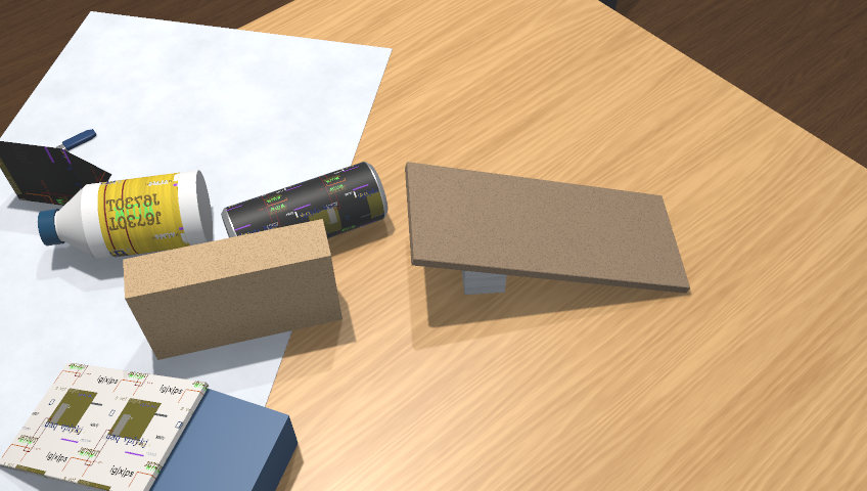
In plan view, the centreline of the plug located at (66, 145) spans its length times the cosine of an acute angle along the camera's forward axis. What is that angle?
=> 52 deg
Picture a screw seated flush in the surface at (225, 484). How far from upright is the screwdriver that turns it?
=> 0 deg
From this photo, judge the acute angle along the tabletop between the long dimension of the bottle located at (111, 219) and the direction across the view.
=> 9 deg
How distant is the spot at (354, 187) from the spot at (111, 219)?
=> 198 millimeters
